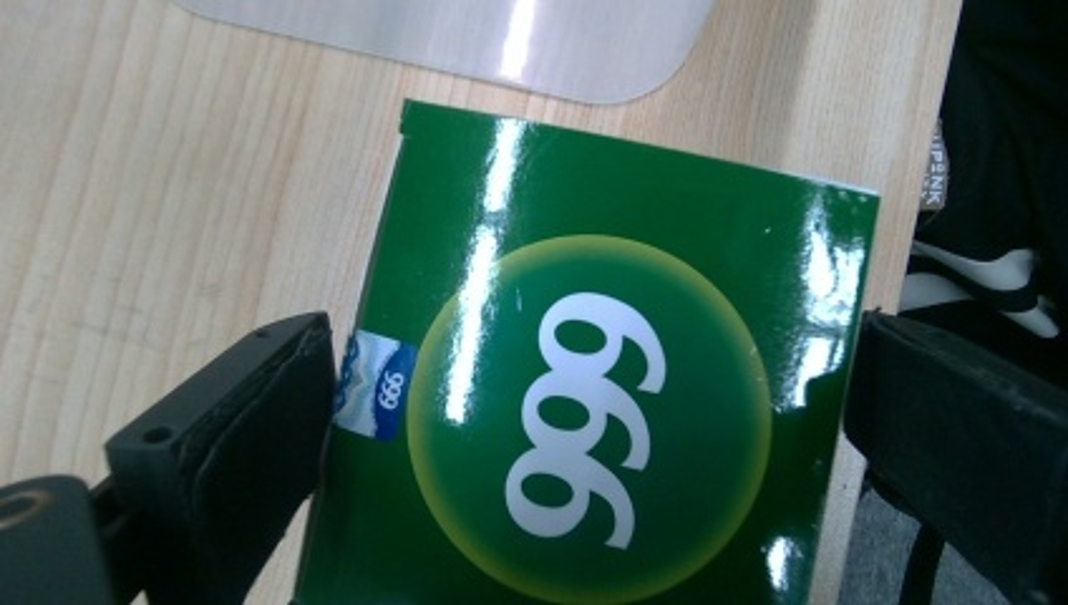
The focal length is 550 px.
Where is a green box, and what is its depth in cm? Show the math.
Position in the image: (595, 369)
Opposite edges: (348, 350), (834, 440)
Span in pixels = √((834 - 348)² + (440 - 350)²) = 494 px
Physical span ≈ 7.1 cm
Depth = focal length · physical span / span in pixels = 550 · 7.1 / 494 = 7.9 cm
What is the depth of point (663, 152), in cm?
8.4
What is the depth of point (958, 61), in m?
0.22
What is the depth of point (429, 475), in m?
0.08
